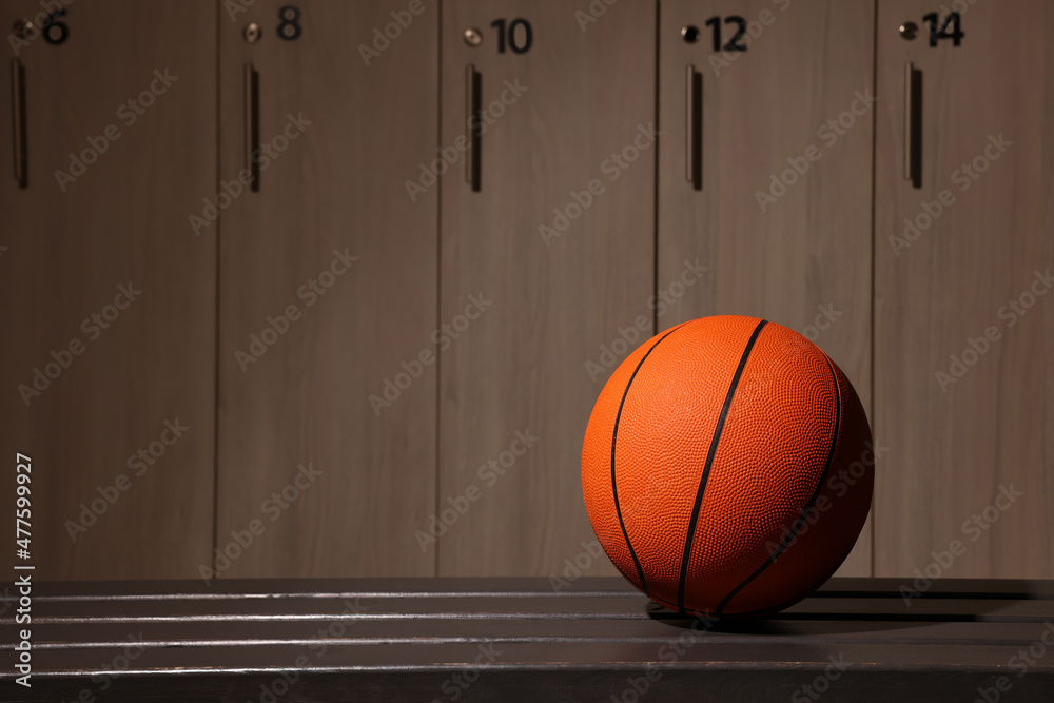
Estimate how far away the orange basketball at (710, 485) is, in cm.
165.1
